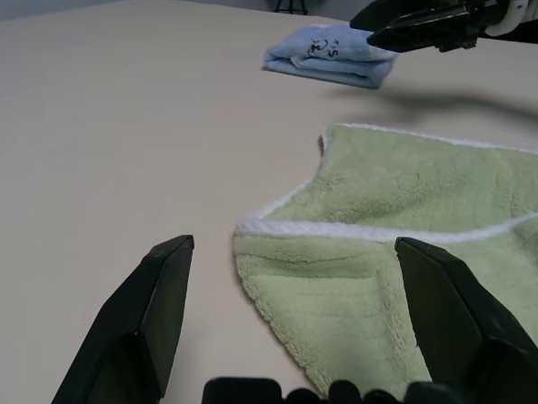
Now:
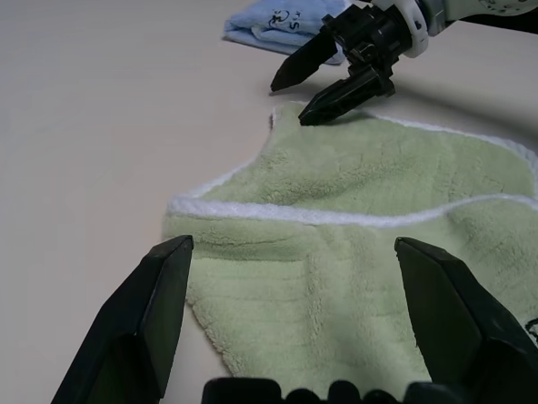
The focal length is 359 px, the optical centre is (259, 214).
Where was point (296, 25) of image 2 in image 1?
[335, 52]
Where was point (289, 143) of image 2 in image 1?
[345, 164]
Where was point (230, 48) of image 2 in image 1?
[271, 78]
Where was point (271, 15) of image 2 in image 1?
[309, 45]
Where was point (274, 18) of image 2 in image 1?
[313, 47]
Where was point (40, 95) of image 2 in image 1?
[104, 128]
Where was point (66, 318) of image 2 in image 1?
hidden
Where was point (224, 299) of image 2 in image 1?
[303, 315]
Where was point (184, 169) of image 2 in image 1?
[246, 192]
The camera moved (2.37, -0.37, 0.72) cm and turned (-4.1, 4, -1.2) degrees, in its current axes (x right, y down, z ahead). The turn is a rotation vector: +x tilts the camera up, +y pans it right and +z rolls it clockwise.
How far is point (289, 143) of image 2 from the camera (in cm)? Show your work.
In image 1: (345, 164)
Lens distortion: small
Corrected for the turn = (345, 164) rotated by (4.1, -4, 1.2) degrees = (321, 140)
Disparity in x = 321 - 289 = 32 px
Pixels from centre = 321 - 259 = 62 px
Depth = (focal length * move right - pixels from centre * move ahead) / disparity = (359 * 2.37 - 62 * 0.72) / 32 = (850.83 - 44.64) / 32 = 806.19 / 32 = 25.2 cm
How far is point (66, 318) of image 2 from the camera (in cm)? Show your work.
In image 1: hidden, so can't triangulate
Estimated depth ~ 15.3 cm
